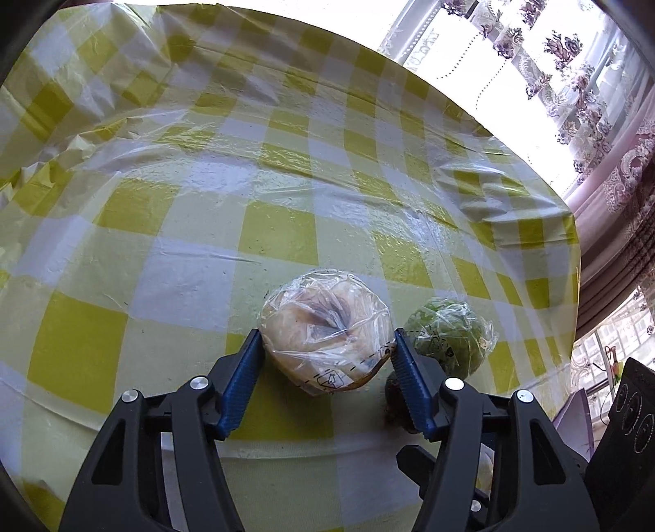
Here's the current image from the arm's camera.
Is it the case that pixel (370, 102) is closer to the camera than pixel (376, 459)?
No
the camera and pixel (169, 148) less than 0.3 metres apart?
Yes
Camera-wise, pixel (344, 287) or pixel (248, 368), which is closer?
Pixel (248, 368)
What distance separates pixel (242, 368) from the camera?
~0.087 metres
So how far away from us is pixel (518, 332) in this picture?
~0.253 metres
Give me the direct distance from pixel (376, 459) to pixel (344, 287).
~0.100 metres
